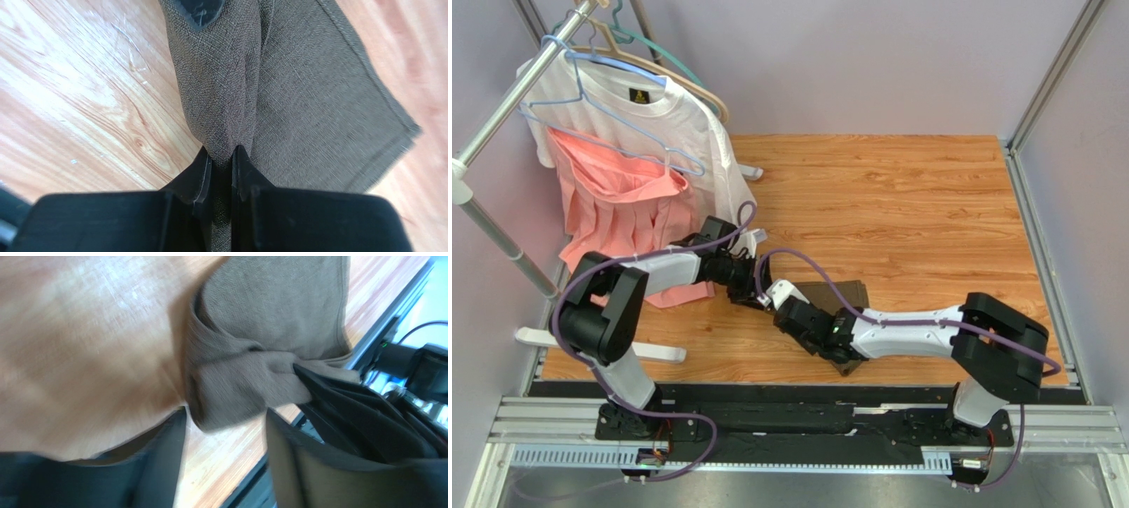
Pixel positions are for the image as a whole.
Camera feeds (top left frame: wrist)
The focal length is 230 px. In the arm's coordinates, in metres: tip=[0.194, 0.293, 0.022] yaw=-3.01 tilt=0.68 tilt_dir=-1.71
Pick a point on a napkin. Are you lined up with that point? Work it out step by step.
Napkin: at (304, 105)
Spot straight below the gripper: (217, 146)
Error right in the image ≈ 0.066 m
Error up in the image ≈ 0.027 m
Image right, in the arm's axes = (cos(yaw), sin(yaw)) = (cos(-3.01), sin(-3.01)) = (-0.991, -0.131)
Image up, in the arm's axes = (-sin(yaw), cos(yaw)) = (0.131, -0.991)
Move = error right × image right + error up × image up = 0.066 × (-0.991, -0.131) + 0.027 × (0.131, -0.991) = (-0.062, -0.035) m
New position = tip + move = (0.194, 0.293) + (-0.062, -0.035) = (0.132, 0.258) m
Distance to move = √((-0.062)² + (-0.035)²) = 0.071 m
Lined up (within 0.02 m)? 0.071 ≥ 0.02, so no
